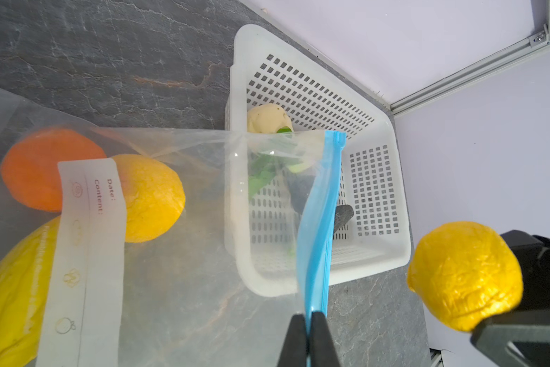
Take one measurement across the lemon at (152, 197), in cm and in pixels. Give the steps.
Real span ≈ 6.3 cm
Opposite edges: (146, 157), (158, 236)
Apparent span = sqrt((158 - 146)^2 + (236 - 157)^2) = 80 px
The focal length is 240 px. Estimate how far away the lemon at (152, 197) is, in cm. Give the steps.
Distance = focal length * real span / apparent span = 240 * 6.3 / 80 = 18.9 cm
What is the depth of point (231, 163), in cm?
21.0
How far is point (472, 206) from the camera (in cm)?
66.1
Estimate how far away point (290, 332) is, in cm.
8.3
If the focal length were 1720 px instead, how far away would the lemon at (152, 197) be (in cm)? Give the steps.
Distance = focal length * real span / apparent span = 1720 * 6.3 / 80 = 135.4 cm
